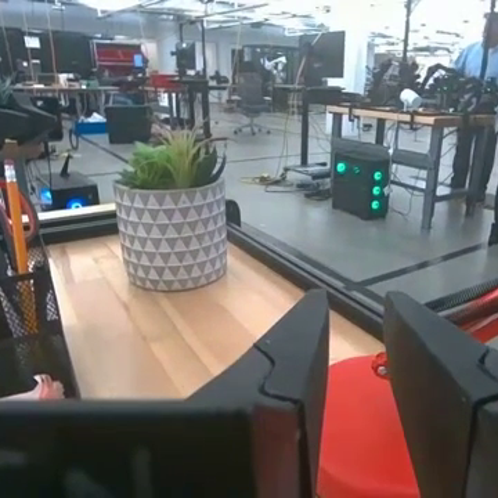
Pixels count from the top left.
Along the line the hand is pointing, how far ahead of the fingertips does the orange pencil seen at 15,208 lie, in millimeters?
Around 268 mm.
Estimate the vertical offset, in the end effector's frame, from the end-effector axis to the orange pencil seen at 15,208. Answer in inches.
2 in down.
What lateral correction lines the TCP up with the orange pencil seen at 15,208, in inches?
10 in left.
